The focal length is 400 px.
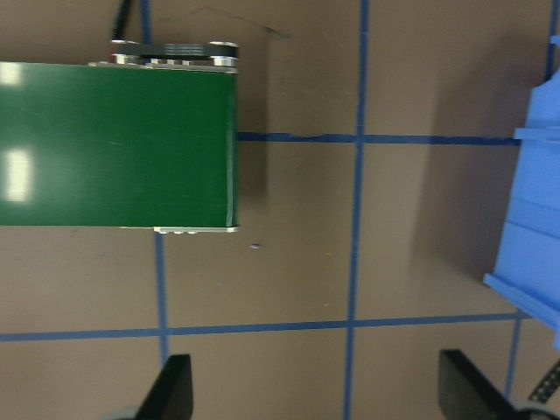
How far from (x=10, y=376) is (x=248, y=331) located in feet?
0.96

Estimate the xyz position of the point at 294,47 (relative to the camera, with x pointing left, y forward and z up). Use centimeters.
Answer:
(-1.2, 45.1, 18.0)

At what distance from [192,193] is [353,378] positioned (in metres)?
0.34

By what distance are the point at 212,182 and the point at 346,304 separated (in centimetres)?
24.6

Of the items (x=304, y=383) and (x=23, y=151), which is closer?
(x=23, y=151)

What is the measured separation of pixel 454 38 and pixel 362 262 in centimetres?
28.8

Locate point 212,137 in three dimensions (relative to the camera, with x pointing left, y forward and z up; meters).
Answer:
(0.070, 0.397, 0.070)

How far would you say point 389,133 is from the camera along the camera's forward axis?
0.48 metres

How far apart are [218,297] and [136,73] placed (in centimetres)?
27.3

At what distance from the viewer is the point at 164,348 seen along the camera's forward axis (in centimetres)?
50.7

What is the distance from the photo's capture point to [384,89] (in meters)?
0.47

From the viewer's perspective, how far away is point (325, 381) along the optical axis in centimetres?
54.6

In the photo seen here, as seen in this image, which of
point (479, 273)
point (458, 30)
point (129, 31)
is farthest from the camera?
point (479, 273)

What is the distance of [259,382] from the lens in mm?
533

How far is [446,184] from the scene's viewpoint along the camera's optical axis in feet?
1.67

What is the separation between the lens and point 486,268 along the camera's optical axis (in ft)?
1.77

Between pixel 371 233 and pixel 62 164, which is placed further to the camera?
pixel 371 233

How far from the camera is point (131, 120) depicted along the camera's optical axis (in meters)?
0.38

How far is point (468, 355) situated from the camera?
1.857 feet

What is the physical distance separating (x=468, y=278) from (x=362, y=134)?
245 mm

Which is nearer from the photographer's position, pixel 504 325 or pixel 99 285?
pixel 99 285

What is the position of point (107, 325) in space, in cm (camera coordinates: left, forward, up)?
(21.4, 49.1, -14.2)

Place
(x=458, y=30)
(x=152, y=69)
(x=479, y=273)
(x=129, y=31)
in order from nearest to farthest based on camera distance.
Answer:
(x=152, y=69), (x=129, y=31), (x=458, y=30), (x=479, y=273)
